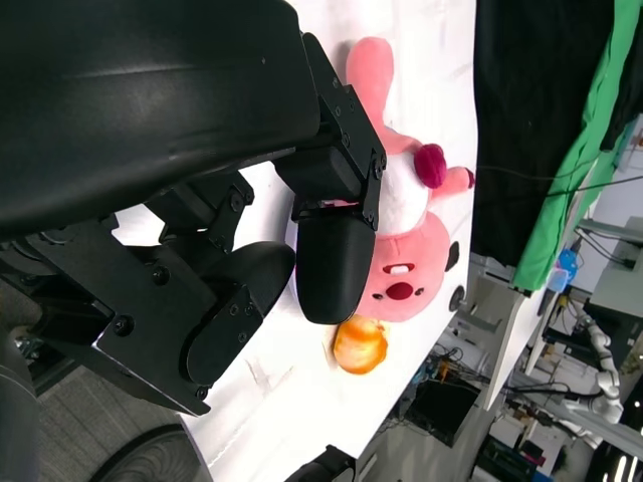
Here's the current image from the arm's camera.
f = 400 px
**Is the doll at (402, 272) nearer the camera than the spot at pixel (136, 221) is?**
Nope

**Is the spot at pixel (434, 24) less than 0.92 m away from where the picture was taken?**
Yep

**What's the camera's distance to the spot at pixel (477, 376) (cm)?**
264.6 cm

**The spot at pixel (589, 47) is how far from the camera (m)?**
0.705 m

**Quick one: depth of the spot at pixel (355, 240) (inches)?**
5.7 in

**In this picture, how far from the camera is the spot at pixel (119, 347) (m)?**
0.077 m

